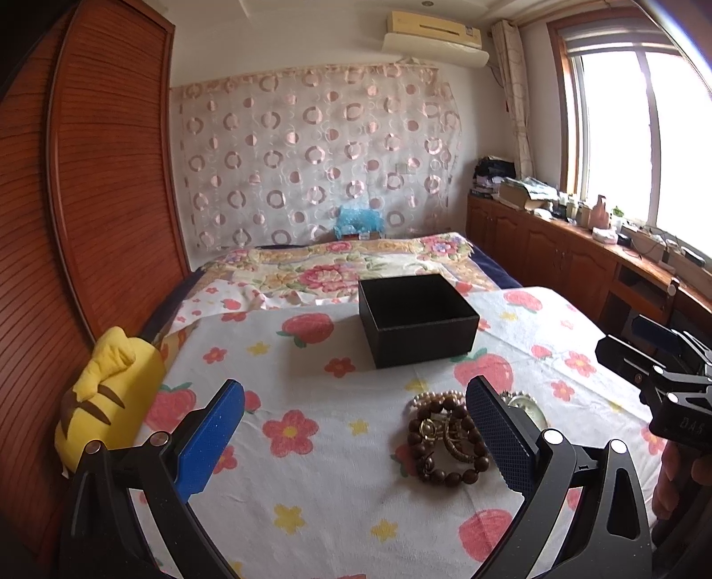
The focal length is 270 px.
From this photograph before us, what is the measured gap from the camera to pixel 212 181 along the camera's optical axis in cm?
179.1

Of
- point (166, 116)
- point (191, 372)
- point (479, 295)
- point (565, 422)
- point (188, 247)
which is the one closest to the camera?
point (565, 422)

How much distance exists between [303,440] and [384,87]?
7.486 feet

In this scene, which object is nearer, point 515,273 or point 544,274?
point 544,274

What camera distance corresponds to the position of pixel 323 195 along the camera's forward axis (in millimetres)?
2018

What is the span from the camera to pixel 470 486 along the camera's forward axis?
178 millimetres

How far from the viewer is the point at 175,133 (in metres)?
1.517

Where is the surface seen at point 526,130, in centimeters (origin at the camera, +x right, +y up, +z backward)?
(136.1, 137.4, -154.0)

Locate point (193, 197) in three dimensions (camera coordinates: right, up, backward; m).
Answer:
(-1.312, 0.854, -1.814)

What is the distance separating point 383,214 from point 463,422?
2.107 m

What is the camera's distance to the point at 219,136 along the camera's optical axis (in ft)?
5.337

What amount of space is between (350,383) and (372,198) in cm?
203.0

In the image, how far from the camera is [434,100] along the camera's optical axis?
1.690 m

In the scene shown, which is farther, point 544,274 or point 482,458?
point 544,274

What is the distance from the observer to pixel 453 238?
146.5 centimetres

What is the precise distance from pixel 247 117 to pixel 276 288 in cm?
149.8

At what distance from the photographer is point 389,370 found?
0.312 meters

